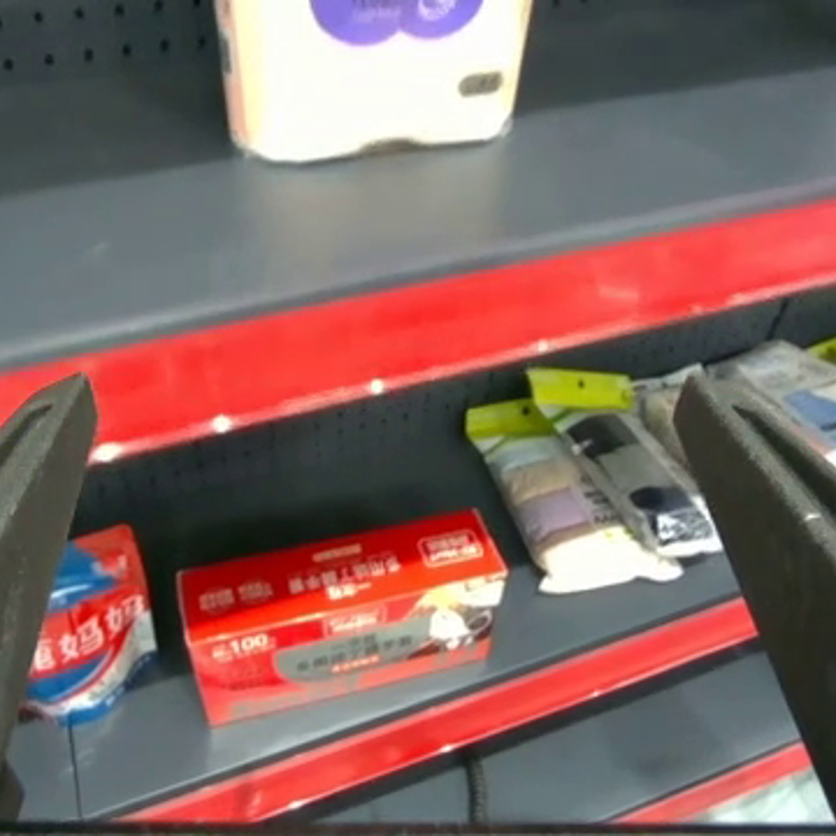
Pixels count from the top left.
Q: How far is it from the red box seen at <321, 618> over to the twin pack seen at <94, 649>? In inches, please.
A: about 6.7 inches
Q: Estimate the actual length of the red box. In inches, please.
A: about 9.1 inches
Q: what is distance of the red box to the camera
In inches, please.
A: about 20.9 inches
